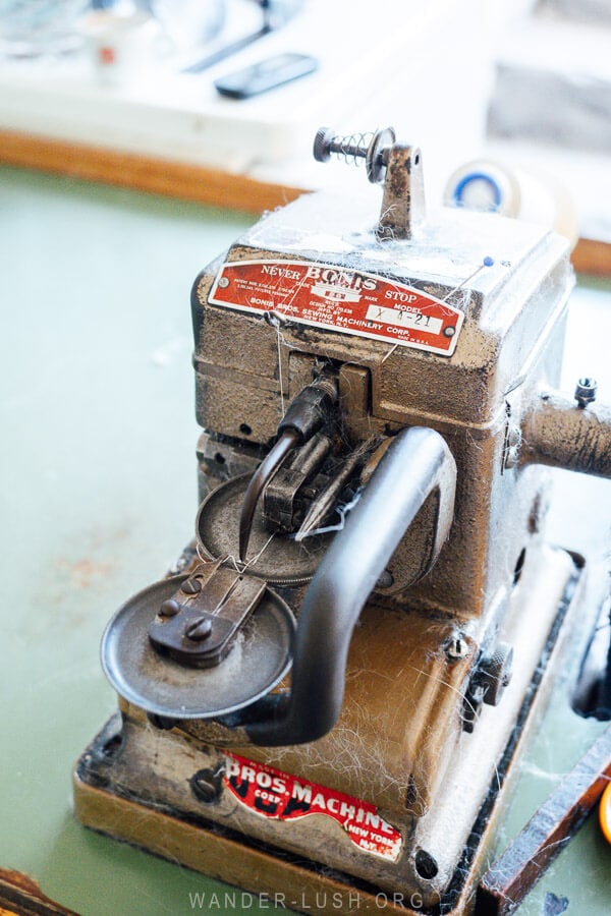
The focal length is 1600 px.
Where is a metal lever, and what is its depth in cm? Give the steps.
Position in the image: (351, 588)
Edges: (269, 744), (434, 433)
Size in pixels = sqrt((434 - 269)^2 + (744 - 433)^2) = 352 px
Physical size: about 9.9 cm
Distance = focal length * physical size / size in pixels = 1600 * 9.9 / 352 = 45.0 cm
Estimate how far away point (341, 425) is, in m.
0.520
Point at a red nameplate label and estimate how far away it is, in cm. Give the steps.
Position in the image: (339, 301)
Edges: (217, 277), (459, 328)
Size in pixels = sqrt((459 - 217)^2 + (328 - 277)^2) = 247 px
Physical size: about 8.0 cm
Distance = focal length * physical size / size in pixels = 1600 * 8.0 / 247 = 51.8 cm
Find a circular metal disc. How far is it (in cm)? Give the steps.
Position in the image: (196, 684)
Edges: (102, 662), (289, 657)
Size in pixels = sqrt((289 - 102)^2 + (662 - 657)^2) = 187 px
Physical size: about 5.6 cm
Distance = focal length * physical size / size in pixels = 1600 * 5.6 / 187 = 47.9 cm
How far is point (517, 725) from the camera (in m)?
0.591
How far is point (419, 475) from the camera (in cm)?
47.2
